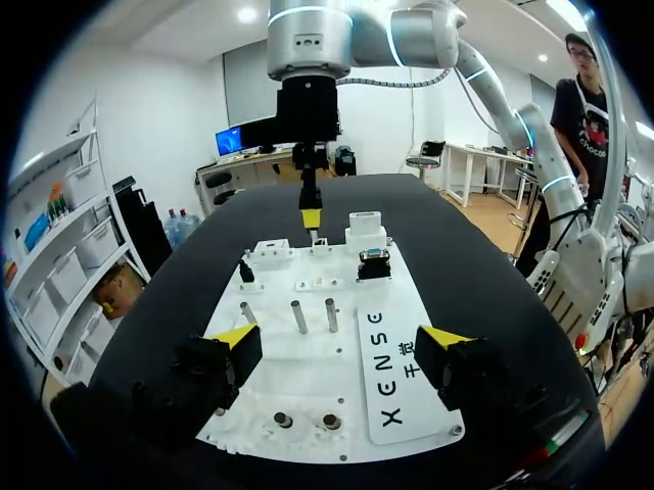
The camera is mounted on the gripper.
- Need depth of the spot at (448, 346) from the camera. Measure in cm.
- 7.4 cm
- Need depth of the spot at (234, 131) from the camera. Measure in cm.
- 238.8 cm
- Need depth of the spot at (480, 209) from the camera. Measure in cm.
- 231.9 cm
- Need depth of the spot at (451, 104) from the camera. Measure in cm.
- 205.1 cm
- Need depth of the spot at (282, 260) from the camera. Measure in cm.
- 32.2 cm
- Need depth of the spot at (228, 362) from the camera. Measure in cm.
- 6.5 cm
